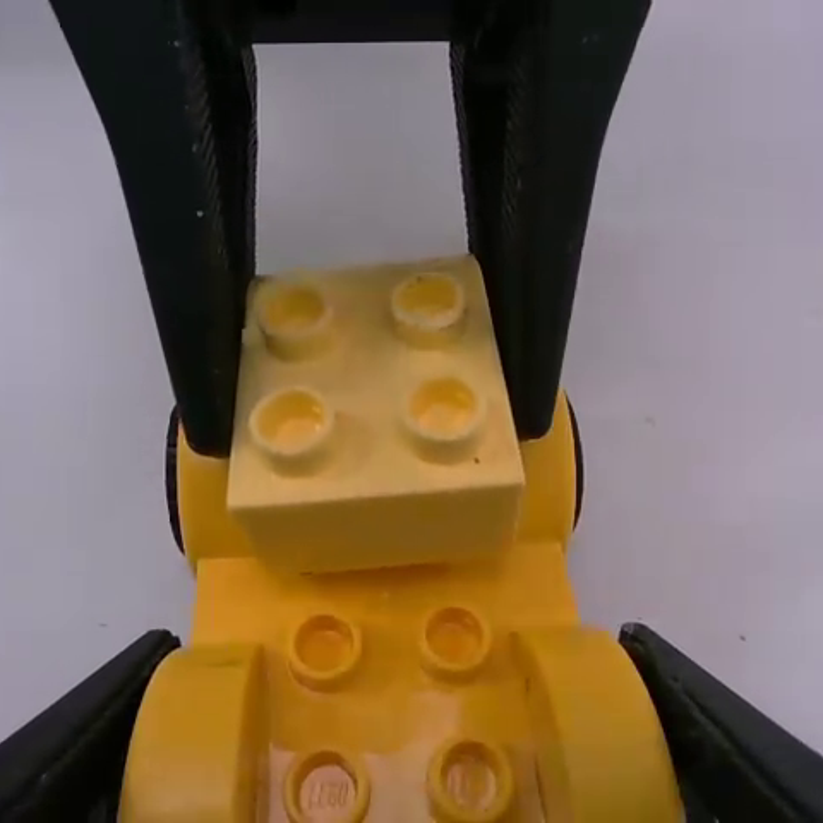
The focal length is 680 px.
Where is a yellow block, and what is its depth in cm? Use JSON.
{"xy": [376, 455], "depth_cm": 7.8}
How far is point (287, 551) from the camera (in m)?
0.083
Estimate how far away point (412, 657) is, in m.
0.085
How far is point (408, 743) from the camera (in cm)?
7.9
